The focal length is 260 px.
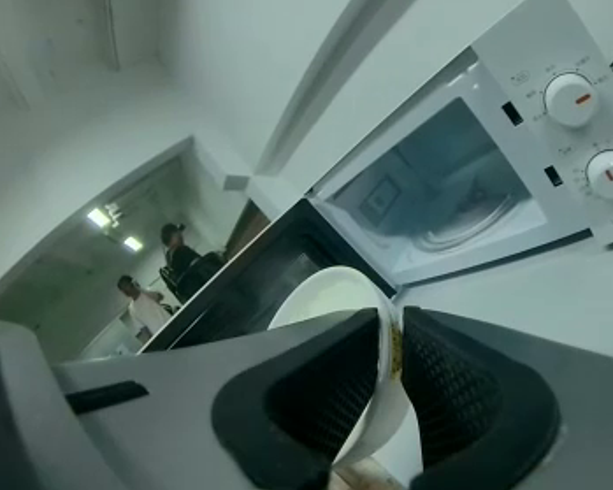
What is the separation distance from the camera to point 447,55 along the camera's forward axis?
754 mm

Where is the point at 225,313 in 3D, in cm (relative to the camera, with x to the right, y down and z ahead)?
(-11.2, 9.6, 38.9)

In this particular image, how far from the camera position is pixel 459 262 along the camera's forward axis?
34.2cm

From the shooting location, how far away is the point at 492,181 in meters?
0.365

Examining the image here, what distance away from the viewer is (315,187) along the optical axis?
16.61 inches

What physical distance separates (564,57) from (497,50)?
0.051 meters

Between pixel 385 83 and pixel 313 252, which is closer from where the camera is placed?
pixel 313 252

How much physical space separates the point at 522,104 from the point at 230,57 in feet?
6.066

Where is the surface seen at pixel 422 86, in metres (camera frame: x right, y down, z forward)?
(0.106, -0.151, 0.207)

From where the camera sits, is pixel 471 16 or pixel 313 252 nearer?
pixel 313 252

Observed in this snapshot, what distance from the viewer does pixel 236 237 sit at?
12.853ft

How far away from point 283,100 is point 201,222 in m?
3.421

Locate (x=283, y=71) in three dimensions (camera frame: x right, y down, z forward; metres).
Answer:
(-0.171, -0.913, 1.266)

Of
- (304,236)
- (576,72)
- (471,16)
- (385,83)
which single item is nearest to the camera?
(576,72)

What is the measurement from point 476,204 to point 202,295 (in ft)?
1.413

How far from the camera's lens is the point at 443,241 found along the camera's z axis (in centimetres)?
37.9

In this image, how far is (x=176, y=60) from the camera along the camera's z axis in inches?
78.23

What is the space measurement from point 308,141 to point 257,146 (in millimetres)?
478

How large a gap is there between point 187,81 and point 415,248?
2.507 metres

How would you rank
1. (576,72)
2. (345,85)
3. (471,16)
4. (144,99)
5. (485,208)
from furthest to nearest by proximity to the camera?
(144,99), (345,85), (471,16), (485,208), (576,72)

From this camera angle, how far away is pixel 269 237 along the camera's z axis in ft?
1.367

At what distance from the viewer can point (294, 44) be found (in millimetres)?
1089

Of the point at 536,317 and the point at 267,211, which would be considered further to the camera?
the point at 267,211
